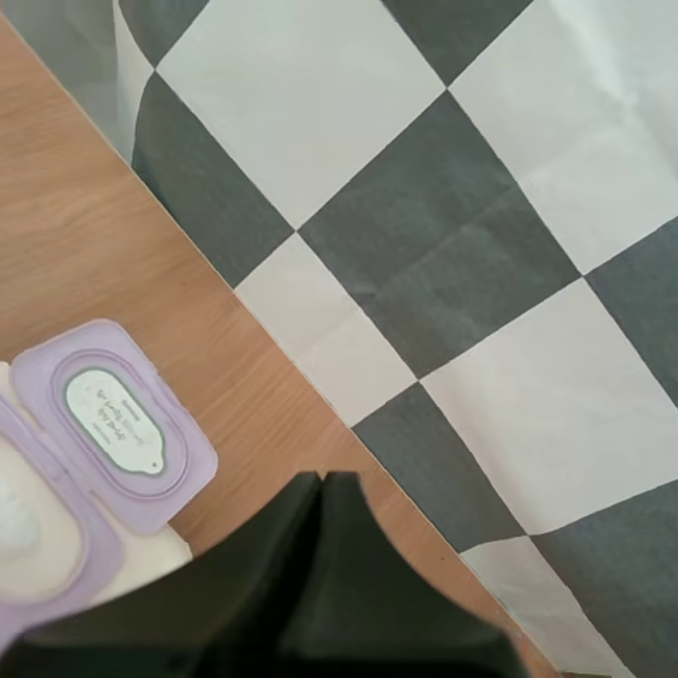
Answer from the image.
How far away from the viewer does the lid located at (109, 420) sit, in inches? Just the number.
11.3
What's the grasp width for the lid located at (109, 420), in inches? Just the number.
2.6
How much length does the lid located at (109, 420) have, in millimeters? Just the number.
109
